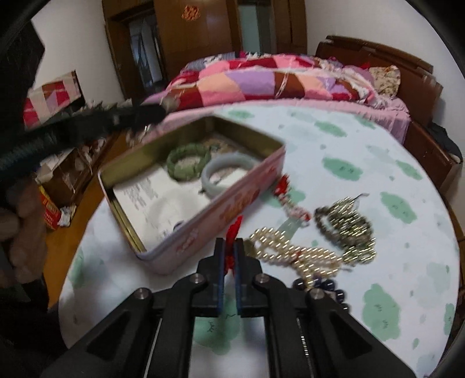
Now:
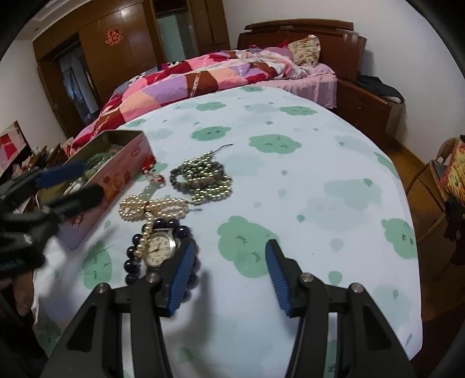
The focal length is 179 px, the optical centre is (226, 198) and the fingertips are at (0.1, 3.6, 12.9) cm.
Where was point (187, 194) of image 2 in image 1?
[335, 246]
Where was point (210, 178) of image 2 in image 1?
[364, 238]
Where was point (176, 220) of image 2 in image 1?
[332, 280]
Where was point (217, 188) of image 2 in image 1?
[366, 250]
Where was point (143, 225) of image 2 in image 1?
[295, 278]
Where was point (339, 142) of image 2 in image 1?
[437, 222]
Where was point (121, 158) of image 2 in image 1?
[260, 171]
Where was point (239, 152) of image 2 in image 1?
[376, 208]
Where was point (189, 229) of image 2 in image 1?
[346, 294]
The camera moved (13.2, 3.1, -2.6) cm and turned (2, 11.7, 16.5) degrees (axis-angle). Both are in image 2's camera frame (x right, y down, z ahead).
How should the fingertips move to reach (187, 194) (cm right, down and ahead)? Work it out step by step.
In image 1: (335, 246)
Lens distortion: too large to triangulate
Depth by eye ≈ 19.5 cm
Right of the camera ≈ -4.4 cm
Down from the camera ≈ -0.5 cm
From the fingertips = (right, down, depth) - fingertips = (-4.4, -0.5, 19.5) - (0.1, 3.6, 12.9) = (-4.5, -4.1, 6.6) cm
If I closed now, would that point be between the fingertips? no
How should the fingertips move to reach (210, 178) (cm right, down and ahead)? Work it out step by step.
In image 1: (364, 238)
Lens distortion: too large to triangulate
Depth by eye ≈ 18.9 cm
Right of the camera = (x - centre x) · depth / focal length = (210 - 226) · 18.9 / 179 = -1.7 cm
Down from the camera = (y - centre y) · depth / focal length = (178 - 198) · 18.9 / 179 = -2.1 cm
From the fingertips = (right, down, depth) - fingertips = (-1.7, -2.1, 18.9) - (0.1, 3.6, 12.9) = (-1.8, -5.7, 6.0) cm
If I closed now, would that point be between the fingertips? no
